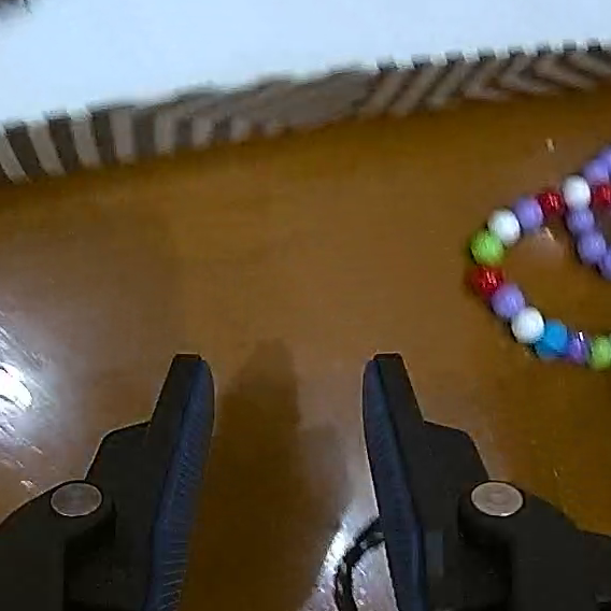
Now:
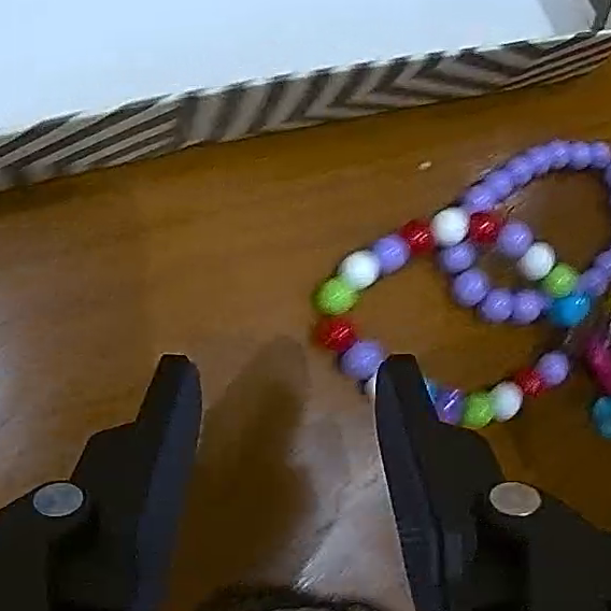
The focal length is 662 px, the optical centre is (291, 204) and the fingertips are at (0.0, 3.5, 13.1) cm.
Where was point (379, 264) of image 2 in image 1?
[519, 222]
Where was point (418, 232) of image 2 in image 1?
[551, 196]
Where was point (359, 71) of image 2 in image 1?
[497, 58]
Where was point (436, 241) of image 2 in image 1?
[565, 205]
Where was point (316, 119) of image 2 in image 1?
[459, 100]
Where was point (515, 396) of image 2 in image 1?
out of view
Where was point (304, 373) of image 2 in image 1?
[445, 320]
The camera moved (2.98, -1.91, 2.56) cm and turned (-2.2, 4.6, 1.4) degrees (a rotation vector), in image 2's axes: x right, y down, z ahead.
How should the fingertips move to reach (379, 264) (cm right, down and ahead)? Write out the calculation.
In image 1: (519, 222)
Lens distortion: too large to triangulate
Depth by eye ≈ 16.9 cm
Right of the camera = (x - centre x) * depth / focal length = (379 - 291) * 16.9 / 662 = 2.2 cm
Down from the camera = (y - centre y) * depth / focal length = (264 - 204) * 16.9 / 662 = 1.5 cm
From the fingertips = (right, down, depth) - fingertips = (2.2, 1.5, 16.9) - (0.0, 3.5, 13.1) = (2.2, -2.0, 3.8) cm
Would closing now pinch that exact spot? no
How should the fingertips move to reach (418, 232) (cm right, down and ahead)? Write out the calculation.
In image 1: (551, 196)
Lens distortion: too large to triangulate
Depth by eye ≈ 17.3 cm
Right of the camera = (x - centre x) * depth / focal length = (418 - 291) * 17.3 / 662 = 3.3 cm
Down from the camera = (y - centre y) * depth / focal length = (232 - 204) * 17.3 / 662 = 0.7 cm
From the fingertips = (right, down, depth) - fingertips = (3.3, 0.7, 17.3) - (0.0, 3.5, 13.1) = (3.3, -2.8, 4.2) cm
Would closing now pinch that exact spot? no
